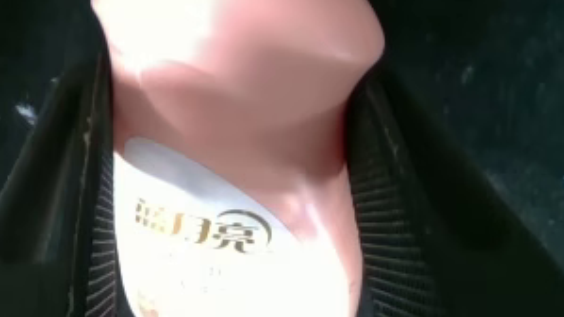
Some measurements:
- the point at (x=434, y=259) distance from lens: 0.081 m.
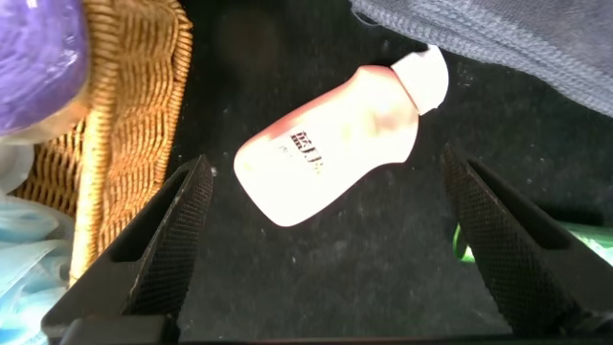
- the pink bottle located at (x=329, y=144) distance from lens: 0.150 m.
